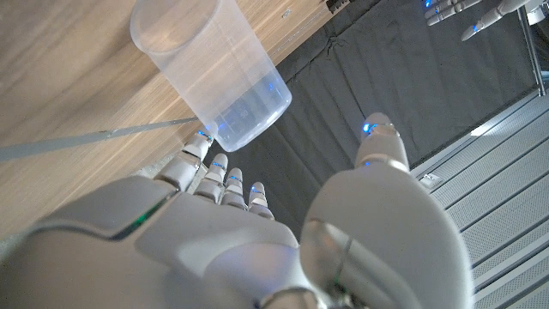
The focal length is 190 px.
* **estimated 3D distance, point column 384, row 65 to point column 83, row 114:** 1063 millimeters
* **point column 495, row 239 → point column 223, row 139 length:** 1859 millimeters
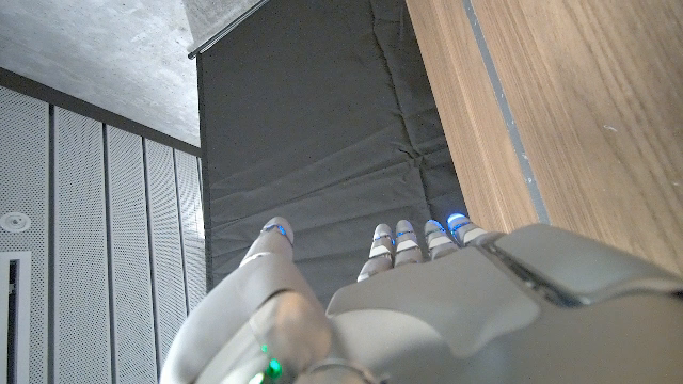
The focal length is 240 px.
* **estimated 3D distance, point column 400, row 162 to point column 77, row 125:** 1599 millimeters
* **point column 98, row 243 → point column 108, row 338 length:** 414 millimeters
